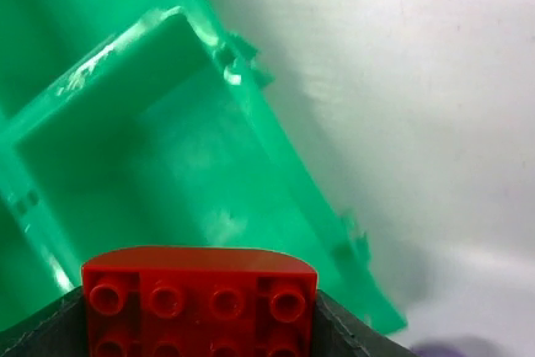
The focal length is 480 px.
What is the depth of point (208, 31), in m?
0.19
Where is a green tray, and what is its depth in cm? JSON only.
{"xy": [32, 110], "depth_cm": 21.8}
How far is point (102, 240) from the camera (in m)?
0.25
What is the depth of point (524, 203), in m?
0.23
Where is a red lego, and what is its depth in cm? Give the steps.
Position in the image: (170, 307)
Edge pixels: (89, 305), (311, 313)
Size in the image = √((311 - 89)² + (313 - 305)²) = 222 px
Actual size ≈ 5.9 cm
Distance = focal length · actual size / size in the image = 480 · 5.9 / 222 = 12.8 cm
